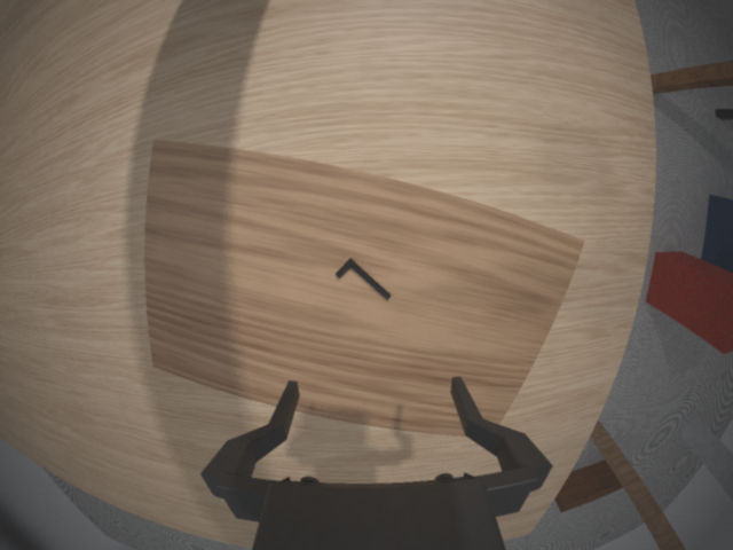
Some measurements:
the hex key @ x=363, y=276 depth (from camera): 23.6 cm
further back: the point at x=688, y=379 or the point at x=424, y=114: the point at x=688, y=379
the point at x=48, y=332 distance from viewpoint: 27.2 cm
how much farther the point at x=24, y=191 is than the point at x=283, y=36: 2.8 cm
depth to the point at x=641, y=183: 21.0 cm
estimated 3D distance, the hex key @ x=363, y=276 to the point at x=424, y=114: 12.8 cm
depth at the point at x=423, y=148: 21.1 cm
